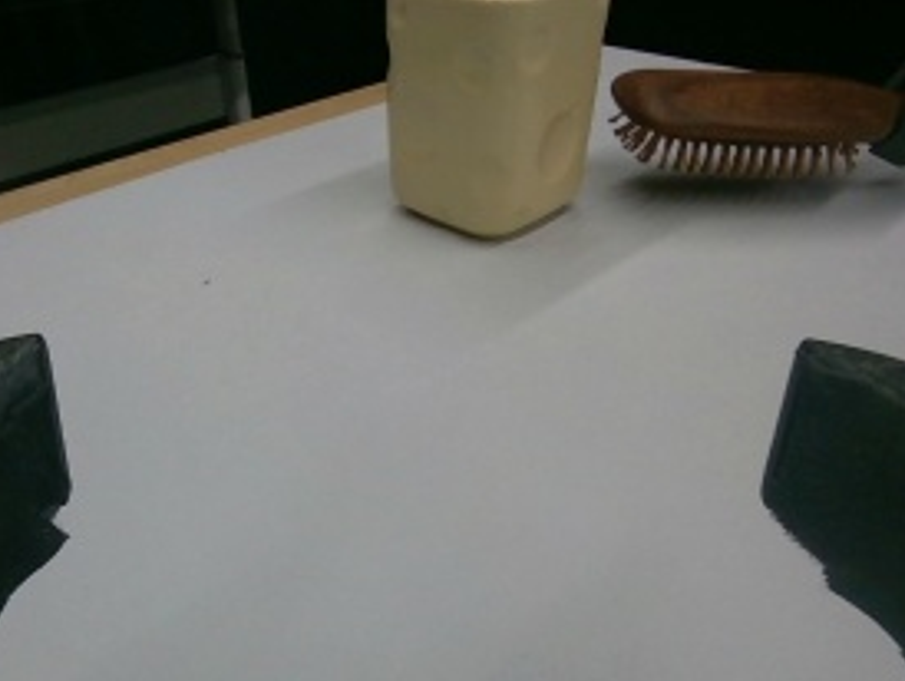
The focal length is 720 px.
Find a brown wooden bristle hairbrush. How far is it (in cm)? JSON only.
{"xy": [728, 123], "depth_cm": 36.7}
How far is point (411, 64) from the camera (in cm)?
33.0
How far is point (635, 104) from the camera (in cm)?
37.8
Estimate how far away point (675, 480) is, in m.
0.23
